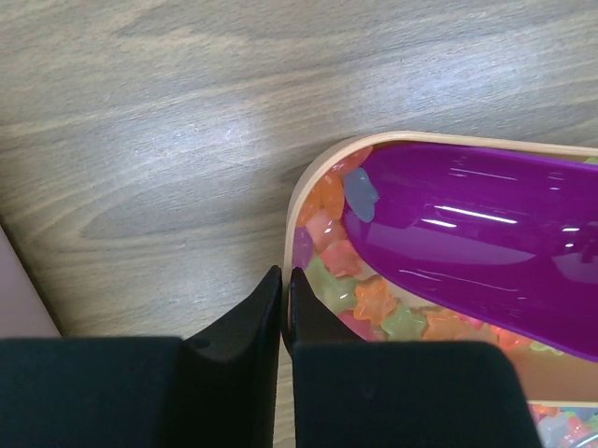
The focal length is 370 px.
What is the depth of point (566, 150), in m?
0.16
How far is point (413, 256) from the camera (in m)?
0.16
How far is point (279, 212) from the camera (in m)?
0.17
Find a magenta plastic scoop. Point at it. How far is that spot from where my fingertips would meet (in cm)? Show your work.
Where the fingertips would meet: pixel (285, 274), depth ≈ 14.9 cm
Magenta plastic scoop: pixel (484, 232), depth ≈ 16.0 cm
Forward = object depth − fingertip depth = 16.0 − 14.9 = 1.1 cm
Right of the fingertips ≈ 8.7 cm
Down from the fingertips ≈ -1.7 cm
Straight-line distance = √(forward² + right² + down²) = √(1.1² + 8.7² + (-1.7)²) = 8.9 cm
